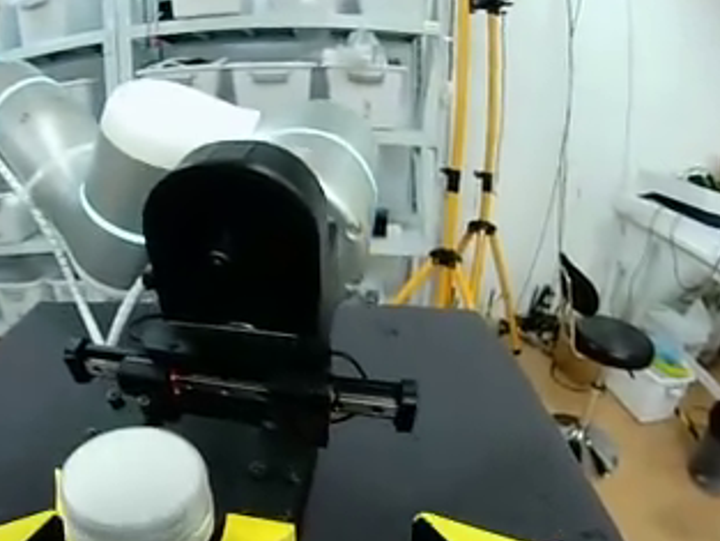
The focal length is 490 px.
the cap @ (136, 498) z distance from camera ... 0.09 m.
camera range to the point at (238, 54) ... 1.82 m.
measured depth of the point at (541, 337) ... 2.47 m.
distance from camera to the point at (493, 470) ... 0.40 m.
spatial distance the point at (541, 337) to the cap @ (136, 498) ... 2.61 m.
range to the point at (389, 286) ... 2.12 m.
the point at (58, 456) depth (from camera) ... 0.34 m.
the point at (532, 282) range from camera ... 2.49 m.
